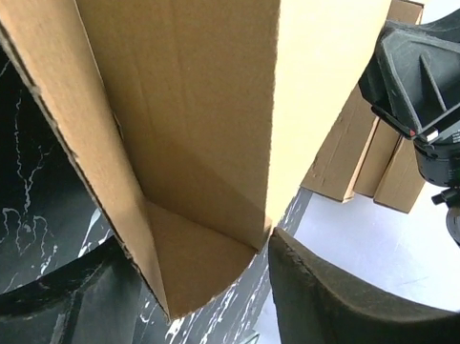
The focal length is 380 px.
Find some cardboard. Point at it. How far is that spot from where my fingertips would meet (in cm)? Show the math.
Where the fingertips would meet: pixel (205, 234), depth: about 14.9 cm
Cardboard: pixel (402, 184), depth: about 51.6 cm
Forward = object depth - fingertip depth = 51.6 - 14.9 = 36.7 cm
Right of the fingertips: about 26.9 cm
Down from the fingertips: about -2.3 cm
Distance = sqrt(forward^2 + right^2 + down^2) = sqrt(36.7^2 + 26.9^2 + (-2.3)^2) = 45.6 cm
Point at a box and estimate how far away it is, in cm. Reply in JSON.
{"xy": [192, 117], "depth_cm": 9.2}
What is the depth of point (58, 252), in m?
0.14
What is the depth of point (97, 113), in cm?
9.0
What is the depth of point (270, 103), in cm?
8.0
